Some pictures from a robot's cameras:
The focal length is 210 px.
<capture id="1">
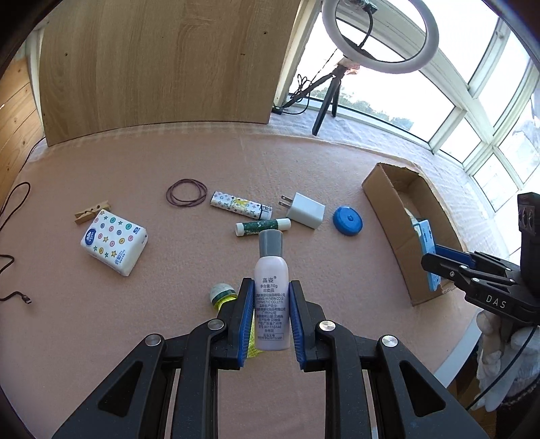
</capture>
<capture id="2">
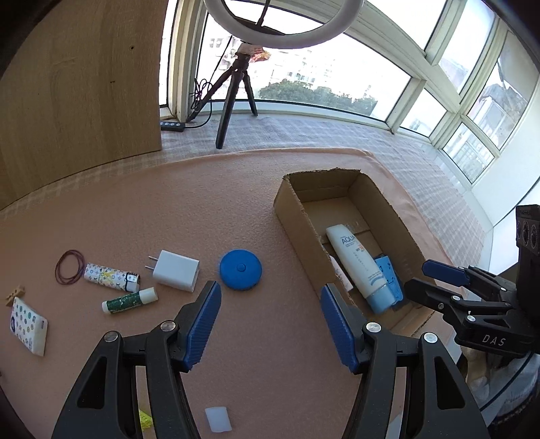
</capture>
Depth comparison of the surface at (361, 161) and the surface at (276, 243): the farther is the surface at (361, 161).
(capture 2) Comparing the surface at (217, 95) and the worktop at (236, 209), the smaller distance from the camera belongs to the worktop at (236, 209).
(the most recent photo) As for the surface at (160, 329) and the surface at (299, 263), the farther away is the surface at (299, 263).
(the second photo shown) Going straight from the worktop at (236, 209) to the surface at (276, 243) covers 7.6 cm.
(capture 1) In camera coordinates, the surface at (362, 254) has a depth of 29.0 cm.
